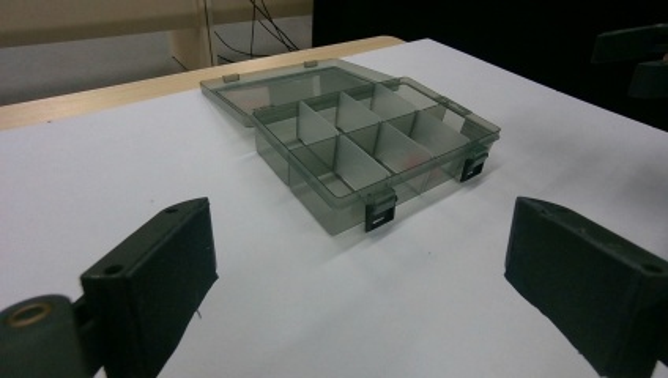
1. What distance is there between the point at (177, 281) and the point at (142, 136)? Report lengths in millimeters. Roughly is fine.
300mm
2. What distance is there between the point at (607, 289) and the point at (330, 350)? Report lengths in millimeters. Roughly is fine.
156mm
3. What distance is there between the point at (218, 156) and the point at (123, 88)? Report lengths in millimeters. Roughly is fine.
222mm
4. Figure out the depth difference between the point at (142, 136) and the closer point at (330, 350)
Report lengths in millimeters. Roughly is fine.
133mm
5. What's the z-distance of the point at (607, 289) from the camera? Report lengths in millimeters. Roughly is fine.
67mm
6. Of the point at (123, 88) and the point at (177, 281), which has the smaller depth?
the point at (177, 281)
